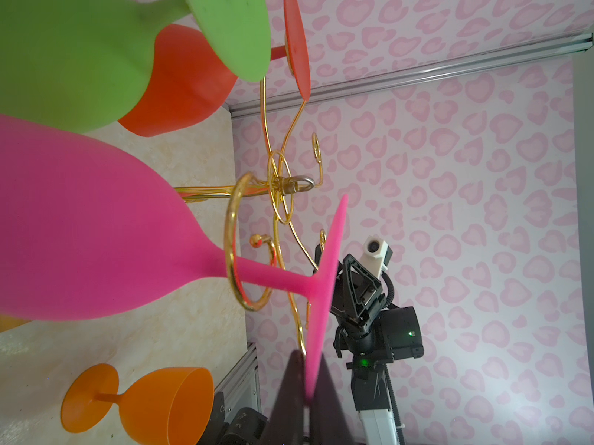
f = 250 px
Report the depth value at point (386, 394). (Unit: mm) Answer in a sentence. The distance from the camera to point (386, 394) comes out to 394 mm.
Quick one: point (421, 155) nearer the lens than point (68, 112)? Nope
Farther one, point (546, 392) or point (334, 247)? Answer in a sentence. Comparing how far point (546, 392) and point (334, 247) are from the camera, the farther is point (546, 392).
